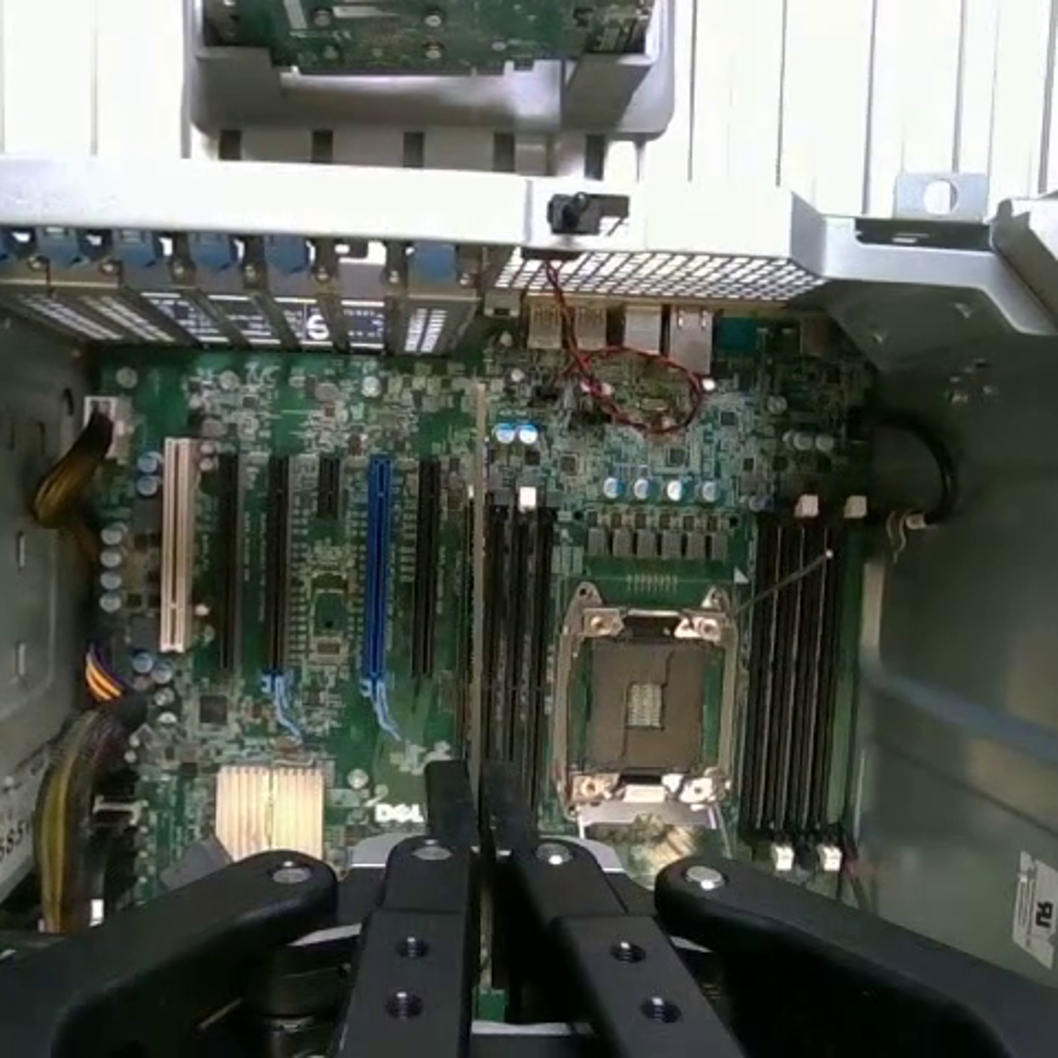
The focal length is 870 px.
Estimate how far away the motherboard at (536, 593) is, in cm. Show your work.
Physical span ≈ 31.9 cm
Edges: (94, 604), (857, 586)
Span in the image = √((857 - 94)² + (604 - 586)²) = 763 px
Distance = focal length × physical span / span in the image = 870 × 31.9 / 763 = 36.4 cm
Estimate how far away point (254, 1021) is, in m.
0.096
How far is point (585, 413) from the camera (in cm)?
36.0
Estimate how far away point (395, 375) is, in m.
0.359
